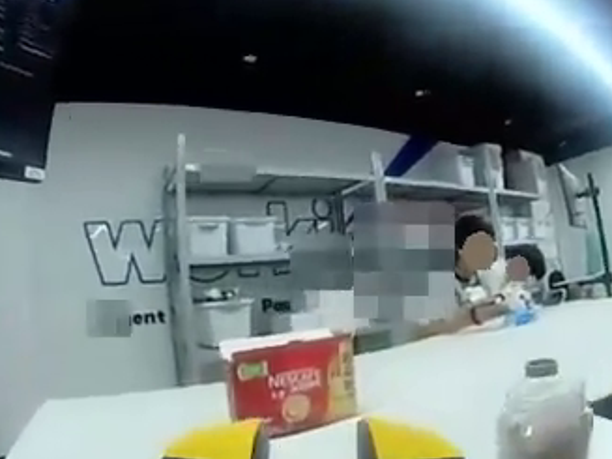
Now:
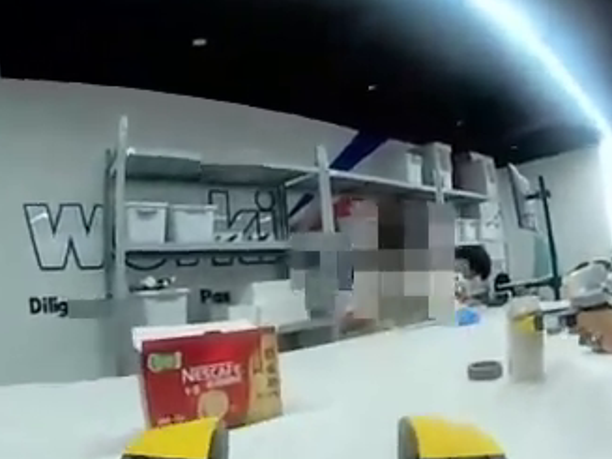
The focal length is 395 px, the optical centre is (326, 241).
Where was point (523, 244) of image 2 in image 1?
[574, 242]
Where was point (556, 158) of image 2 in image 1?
[603, 152]
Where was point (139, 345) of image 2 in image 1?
[228, 356]
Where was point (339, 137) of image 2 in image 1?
[392, 143]
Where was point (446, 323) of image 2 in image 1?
[504, 323]
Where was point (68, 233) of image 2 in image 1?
[129, 248]
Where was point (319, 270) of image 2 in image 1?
[376, 276]
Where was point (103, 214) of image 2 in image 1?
[164, 229]
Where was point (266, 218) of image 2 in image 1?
[324, 226]
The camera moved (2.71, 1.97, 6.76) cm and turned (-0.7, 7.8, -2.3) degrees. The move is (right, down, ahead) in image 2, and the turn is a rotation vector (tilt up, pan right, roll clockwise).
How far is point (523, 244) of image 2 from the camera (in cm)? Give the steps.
Match in image 1: (574, 242)
Lens distortion: too large to triangulate
Depth ≈ 478.9 cm
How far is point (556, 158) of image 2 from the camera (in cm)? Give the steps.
Match in image 1: (603, 152)
Lens distortion: too large to triangulate
Depth ≈ 488.4 cm
